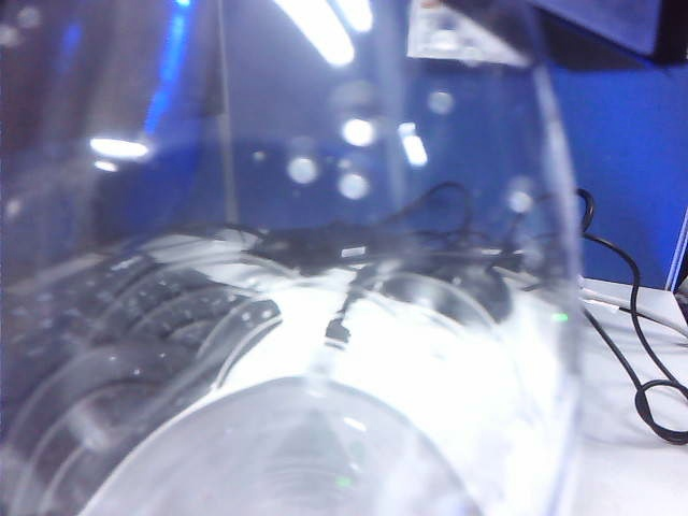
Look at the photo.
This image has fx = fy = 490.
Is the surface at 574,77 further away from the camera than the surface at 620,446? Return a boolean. true
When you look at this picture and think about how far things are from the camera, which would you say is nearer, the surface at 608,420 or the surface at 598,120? the surface at 608,420
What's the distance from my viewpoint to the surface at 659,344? 0.429 m
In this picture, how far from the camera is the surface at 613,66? 0.494 m
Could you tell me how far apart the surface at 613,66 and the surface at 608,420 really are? 0.355 m
